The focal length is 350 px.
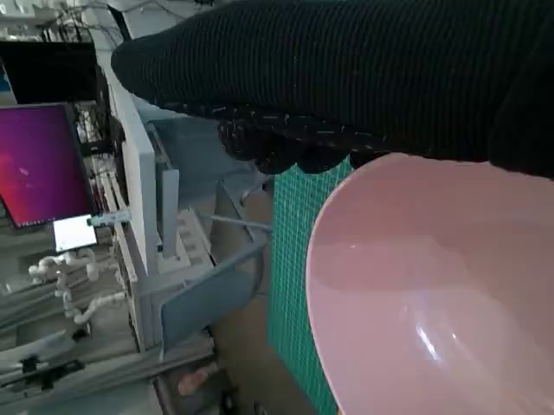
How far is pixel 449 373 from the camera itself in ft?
0.78

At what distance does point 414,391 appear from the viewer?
0.23m

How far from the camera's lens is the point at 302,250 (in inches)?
15.66

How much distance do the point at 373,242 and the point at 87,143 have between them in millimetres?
1730

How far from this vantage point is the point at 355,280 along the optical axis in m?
0.24

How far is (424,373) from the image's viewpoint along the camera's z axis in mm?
239

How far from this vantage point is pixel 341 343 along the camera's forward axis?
0.23 m

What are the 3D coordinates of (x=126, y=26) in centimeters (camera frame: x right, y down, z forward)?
(-68.2, -82.3, 158.3)

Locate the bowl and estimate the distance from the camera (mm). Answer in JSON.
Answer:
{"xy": [434, 295], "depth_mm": 249}

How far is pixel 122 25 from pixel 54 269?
252.7 centimetres

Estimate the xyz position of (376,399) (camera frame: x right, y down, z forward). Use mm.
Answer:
(66, 125, 225)

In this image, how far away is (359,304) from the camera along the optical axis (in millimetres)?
244

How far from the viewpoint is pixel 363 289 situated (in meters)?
0.24

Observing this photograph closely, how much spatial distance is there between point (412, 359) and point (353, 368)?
46 millimetres
